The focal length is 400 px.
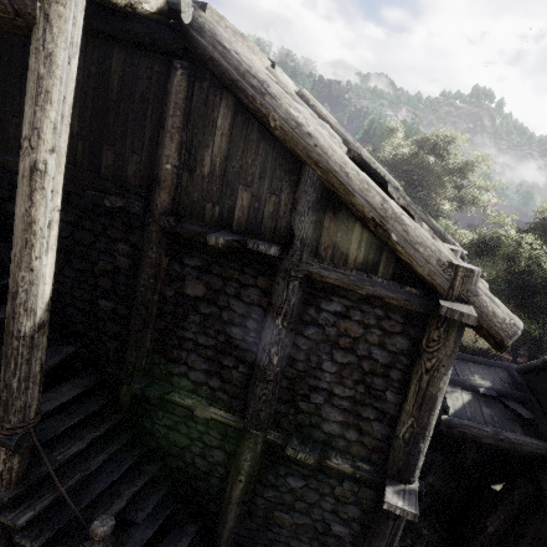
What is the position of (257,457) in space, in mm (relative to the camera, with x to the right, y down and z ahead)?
(-242, 3052, 6603)

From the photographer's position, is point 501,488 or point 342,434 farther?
point 501,488

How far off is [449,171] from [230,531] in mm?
18240

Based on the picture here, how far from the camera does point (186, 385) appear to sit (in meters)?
7.04

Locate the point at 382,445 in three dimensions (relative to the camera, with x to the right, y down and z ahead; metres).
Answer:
(1.72, 2.70, 6.03)

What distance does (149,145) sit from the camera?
663 cm

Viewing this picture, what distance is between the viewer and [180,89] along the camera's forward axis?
20.3ft

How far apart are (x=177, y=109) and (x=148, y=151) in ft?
2.85

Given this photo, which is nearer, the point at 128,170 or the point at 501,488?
the point at 128,170

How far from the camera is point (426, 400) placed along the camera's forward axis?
5.54 metres

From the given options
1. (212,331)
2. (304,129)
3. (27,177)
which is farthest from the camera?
(212,331)

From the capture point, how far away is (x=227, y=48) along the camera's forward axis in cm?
585

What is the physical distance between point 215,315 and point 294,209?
7.35ft

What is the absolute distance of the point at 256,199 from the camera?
6.20 meters

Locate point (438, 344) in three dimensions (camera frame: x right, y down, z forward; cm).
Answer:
(235, 100, 540)

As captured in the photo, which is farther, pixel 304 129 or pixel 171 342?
pixel 171 342

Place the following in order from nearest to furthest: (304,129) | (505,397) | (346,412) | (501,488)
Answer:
(304,129)
(346,412)
(501,488)
(505,397)

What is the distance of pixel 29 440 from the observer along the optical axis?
549cm

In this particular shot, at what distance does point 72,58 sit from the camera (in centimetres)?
453

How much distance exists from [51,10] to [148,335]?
15.2 ft

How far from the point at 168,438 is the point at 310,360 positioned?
3142 mm

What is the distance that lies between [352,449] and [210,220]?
14.2ft

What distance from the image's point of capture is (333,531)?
642cm
